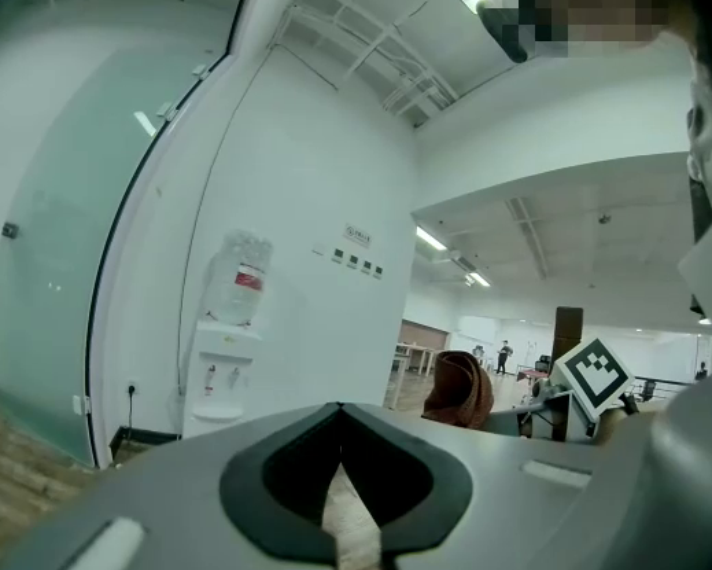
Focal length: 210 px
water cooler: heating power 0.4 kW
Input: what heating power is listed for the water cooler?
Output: The water cooler's heating power is listed as 0.4 kW.
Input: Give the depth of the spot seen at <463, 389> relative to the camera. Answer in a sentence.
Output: Its depth is about 0.16 meters.
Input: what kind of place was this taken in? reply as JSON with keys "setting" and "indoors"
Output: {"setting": "large open office or lab space", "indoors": true}
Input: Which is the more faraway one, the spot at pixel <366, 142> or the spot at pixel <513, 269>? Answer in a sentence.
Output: The spot at pixel <513, 269> is more distant.
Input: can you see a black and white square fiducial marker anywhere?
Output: Yes, there's one on the right side of the view.
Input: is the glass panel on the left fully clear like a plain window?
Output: No, it looks frosted with a greenish tint.
